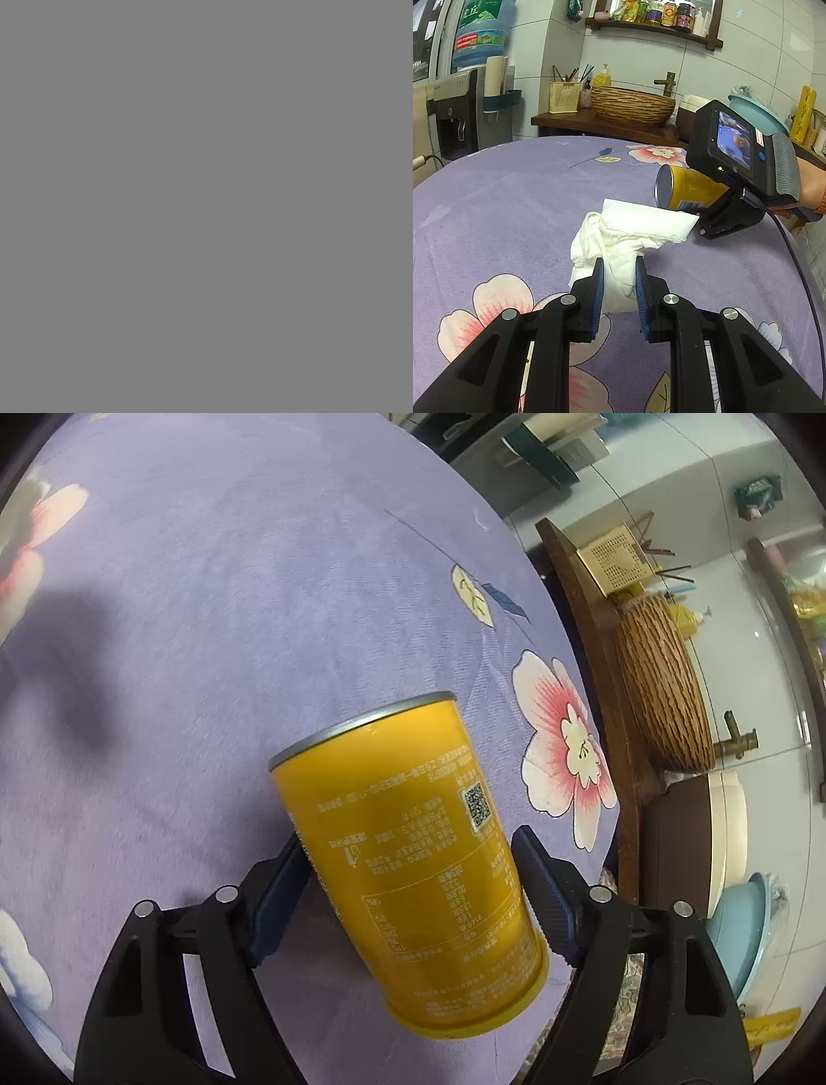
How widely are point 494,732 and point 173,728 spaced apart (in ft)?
0.563

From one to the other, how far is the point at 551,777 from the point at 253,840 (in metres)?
0.190

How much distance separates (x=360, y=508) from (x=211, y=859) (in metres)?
0.226

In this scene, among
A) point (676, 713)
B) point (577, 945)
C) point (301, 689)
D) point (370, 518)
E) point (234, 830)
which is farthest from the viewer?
point (676, 713)

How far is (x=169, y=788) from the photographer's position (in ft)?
0.318

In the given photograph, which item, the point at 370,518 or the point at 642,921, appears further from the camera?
the point at 370,518

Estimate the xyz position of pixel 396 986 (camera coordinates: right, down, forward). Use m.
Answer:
(-0.006, 0.077, 0.081)

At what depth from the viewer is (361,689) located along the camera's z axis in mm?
151

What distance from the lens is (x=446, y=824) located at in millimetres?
81

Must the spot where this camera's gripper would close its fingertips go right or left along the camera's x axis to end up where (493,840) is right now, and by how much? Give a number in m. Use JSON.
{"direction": "right", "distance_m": 0.023}

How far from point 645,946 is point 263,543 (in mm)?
234

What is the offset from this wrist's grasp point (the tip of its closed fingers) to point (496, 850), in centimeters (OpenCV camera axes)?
(2.3, -0.6, -4.1)

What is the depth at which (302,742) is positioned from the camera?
8.0 centimetres

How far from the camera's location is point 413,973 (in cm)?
7.7

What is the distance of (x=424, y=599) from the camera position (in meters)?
0.184

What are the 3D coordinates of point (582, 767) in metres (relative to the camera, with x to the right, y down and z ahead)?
(0.139, 0.016, 0.236)

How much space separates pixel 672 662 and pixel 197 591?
0.588 m

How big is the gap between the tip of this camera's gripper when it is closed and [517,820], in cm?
8.5

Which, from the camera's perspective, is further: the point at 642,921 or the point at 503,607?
the point at 503,607

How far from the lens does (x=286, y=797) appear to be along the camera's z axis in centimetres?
8.8

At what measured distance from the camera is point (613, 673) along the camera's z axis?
0.453m

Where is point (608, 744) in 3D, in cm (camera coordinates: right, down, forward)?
(31.0, -0.6, 43.9)

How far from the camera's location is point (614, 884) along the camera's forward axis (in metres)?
0.397

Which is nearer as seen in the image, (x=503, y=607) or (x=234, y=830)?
(x=234, y=830)

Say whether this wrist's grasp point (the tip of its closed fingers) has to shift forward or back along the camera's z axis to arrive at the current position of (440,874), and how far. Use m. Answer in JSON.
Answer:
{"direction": "back", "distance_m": 0.051}

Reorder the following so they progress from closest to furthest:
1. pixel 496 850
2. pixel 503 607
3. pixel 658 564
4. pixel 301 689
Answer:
pixel 496 850 < pixel 301 689 < pixel 503 607 < pixel 658 564

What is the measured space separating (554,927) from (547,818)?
136 mm
